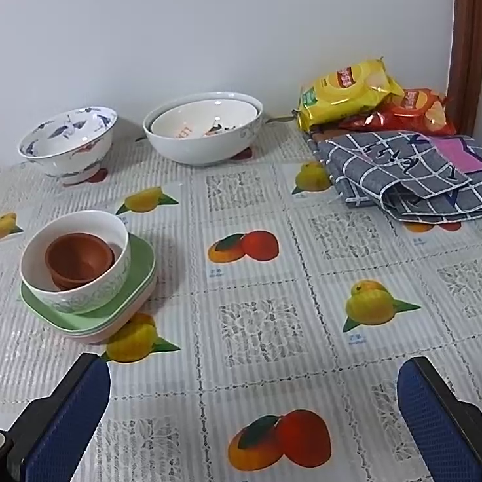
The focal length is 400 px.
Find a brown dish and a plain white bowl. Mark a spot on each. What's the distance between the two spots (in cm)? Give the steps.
Brown dish: pixel (76, 258), depth ≈ 39.9 cm
Plain white bowl: pixel (189, 113), depth ≈ 69.3 cm
Offset across the image ≈ 26.5 cm
Depth offset = 69.3 - 39.9 = 29.4 cm
Distance = √(offset across the image² + depth offset²) = √(26.5² + 29.4²) = 39.6 cm
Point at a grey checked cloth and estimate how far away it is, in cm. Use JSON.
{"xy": [422, 179], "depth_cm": 51.8}
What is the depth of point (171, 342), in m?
0.387
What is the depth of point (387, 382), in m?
0.335
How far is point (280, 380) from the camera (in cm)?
34.5
